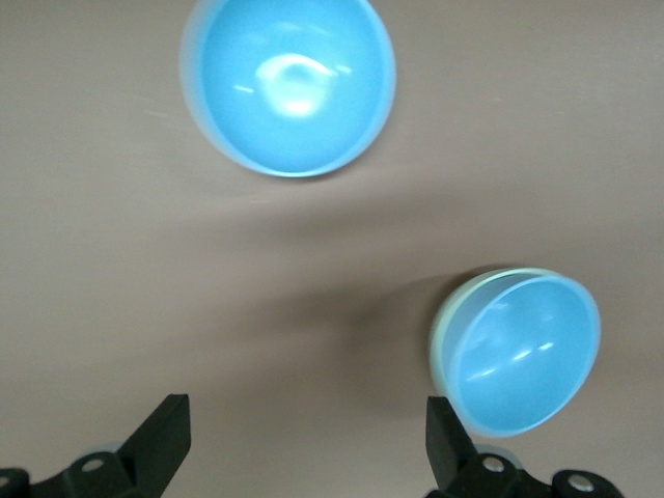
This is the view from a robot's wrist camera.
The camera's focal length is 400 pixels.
Q1. what depth is the spot at (400, 108) at
Answer in cm. Return JSON.
A1. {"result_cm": 32.9}

Q2. Identify the one closer to the camera: the spot at (159, 442) or the spot at (319, 471). Return JSON.
A2. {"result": "spot at (159, 442)"}

Q3. Tell me the distance from the camera to the spot at (436, 40). Answer in cm. Return JSON.
A3. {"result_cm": 32.1}

